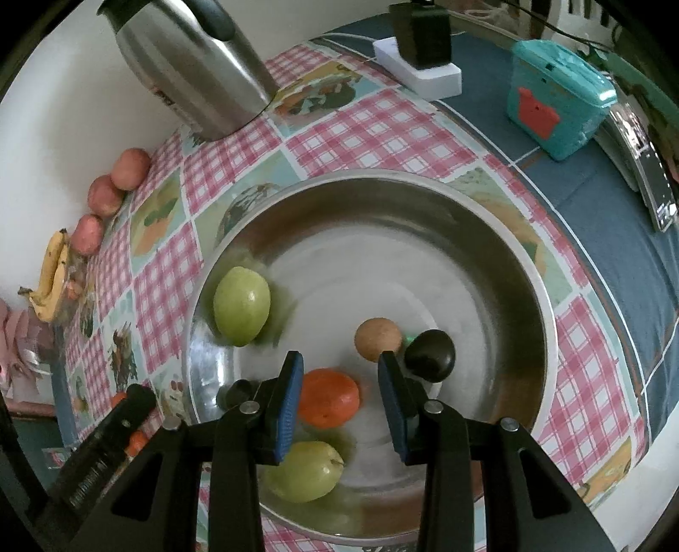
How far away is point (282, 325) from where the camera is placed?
17.9cm

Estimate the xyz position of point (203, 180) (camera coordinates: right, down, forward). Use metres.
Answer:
(-0.151, -0.125, 0.245)

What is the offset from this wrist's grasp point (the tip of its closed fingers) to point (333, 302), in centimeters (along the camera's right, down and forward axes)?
(-0.4, -3.0, 4.3)

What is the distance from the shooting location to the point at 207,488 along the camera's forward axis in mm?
168

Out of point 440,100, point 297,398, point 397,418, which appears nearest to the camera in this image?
point 397,418

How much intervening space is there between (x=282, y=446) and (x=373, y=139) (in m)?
0.220

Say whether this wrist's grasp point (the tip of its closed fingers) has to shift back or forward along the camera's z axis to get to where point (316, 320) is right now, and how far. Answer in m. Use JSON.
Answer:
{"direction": "forward", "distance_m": 0.044}

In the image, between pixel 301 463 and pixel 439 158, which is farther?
pixel 439 158

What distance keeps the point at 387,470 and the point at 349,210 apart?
0.173m

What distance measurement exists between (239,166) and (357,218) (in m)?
0.151

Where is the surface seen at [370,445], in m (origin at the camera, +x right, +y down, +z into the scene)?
(0.020, 0.097, 0.145)

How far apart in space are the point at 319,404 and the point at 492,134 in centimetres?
24.2

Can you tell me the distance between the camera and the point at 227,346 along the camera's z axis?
0.182 metres

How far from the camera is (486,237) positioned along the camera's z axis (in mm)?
125

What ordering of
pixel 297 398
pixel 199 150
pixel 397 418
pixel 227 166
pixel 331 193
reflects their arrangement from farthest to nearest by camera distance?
pixel 199 150, pixel 227 166, pixel 331 193, pixel 297 398, pixel 397 418

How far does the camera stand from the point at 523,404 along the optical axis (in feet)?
0.344

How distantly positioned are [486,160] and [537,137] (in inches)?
2.52

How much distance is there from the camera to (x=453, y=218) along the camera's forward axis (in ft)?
0.447

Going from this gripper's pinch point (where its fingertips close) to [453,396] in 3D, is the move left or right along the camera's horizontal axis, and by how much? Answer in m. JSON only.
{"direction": "right", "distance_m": 0.068}

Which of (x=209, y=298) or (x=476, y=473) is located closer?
(x=476, y=473)

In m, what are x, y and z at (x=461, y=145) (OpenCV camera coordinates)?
(0.099, -0.118, 0.168)

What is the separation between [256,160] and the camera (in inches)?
8.85

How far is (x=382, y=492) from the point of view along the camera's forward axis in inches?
5.13

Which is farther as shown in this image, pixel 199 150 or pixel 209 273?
pixel 199 150

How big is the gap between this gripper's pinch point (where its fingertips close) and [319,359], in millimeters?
41

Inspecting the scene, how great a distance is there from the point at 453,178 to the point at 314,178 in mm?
100

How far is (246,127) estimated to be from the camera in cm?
25.0
